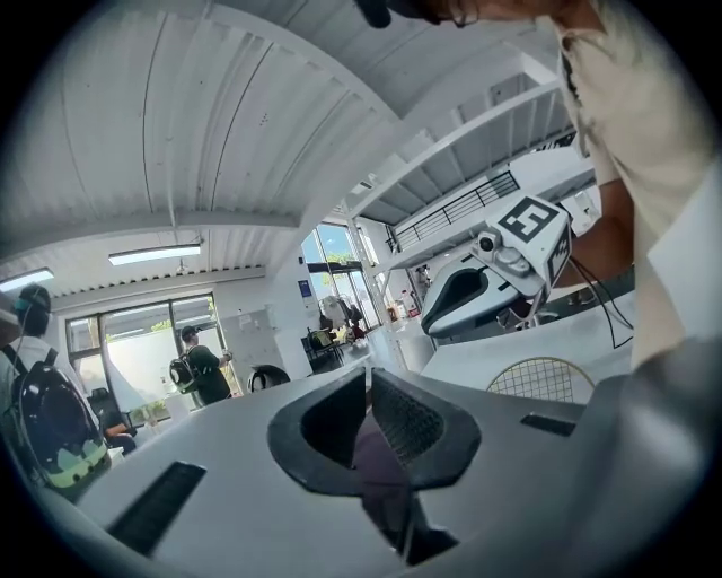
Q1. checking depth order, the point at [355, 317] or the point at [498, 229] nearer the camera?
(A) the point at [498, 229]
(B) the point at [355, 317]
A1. (A) the point at [498, 229]

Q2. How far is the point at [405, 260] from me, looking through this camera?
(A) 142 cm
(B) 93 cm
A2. (B) 93 cm

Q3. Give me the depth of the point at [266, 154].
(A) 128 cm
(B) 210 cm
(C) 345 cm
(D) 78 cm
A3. (A) 128 cm

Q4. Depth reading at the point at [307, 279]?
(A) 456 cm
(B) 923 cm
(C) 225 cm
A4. (A) 456 cm

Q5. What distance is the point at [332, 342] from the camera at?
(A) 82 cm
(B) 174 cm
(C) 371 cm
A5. (C) 371 cm

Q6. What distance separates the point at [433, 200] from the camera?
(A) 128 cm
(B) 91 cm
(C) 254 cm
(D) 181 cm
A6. (A) 128 cm

